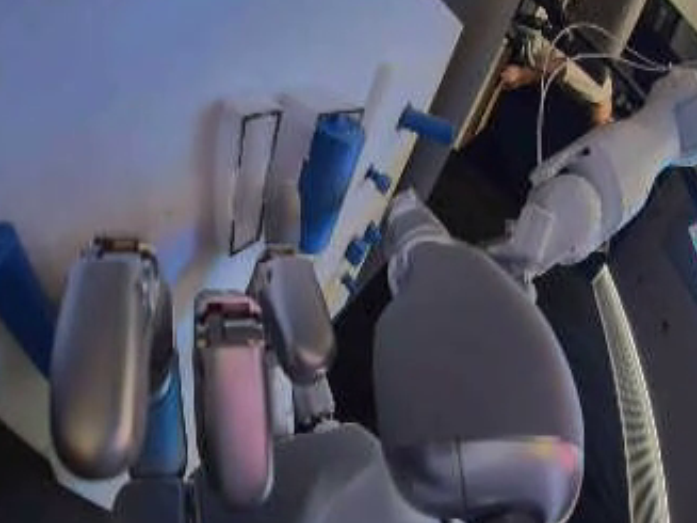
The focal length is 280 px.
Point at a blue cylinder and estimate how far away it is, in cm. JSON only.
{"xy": [331, 178], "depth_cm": 12.7}
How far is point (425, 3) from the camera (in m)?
0.158
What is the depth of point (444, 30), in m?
0.209
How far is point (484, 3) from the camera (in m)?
0.267
